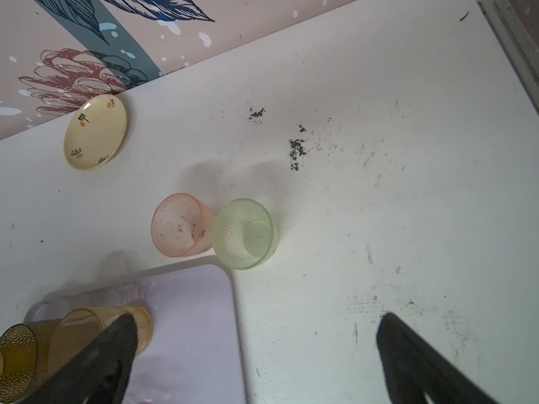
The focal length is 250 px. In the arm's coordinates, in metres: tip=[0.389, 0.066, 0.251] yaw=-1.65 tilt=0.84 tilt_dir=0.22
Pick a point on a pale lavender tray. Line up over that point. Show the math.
Pale lavender tray: pixel (186, 372)
Where the gripper would land: (317, 292)
Error right in the picture ~ -0.176 m
Error up in the picture ~ -0.097 m
Picture right, in the arm's axes = (cos(yaw), sin(yaw)) = (cos(-1.65), sin(-1.65)) = (-0.079, -0.997)
Picture up, in the arm's axes = (-sin(yaw), cos(yaw)) = (0.997, -0.079)
Move = error right * picture right + error up * picture up = -0.176 * (-0.079, -0.997) + (-0.097) * (0.997, -0.079) = (-0.083, 0.183) m
New position = tip + move = (0.389, 0.066) + (-0.083, 0.183) = (0.306, 0.249) m
Distance to move = sqrt((-0.083)**2 + 0.183**2) = 0.201 m
Lined up before moving (within 0.02 m)? 0.201 >= 0.02, so no
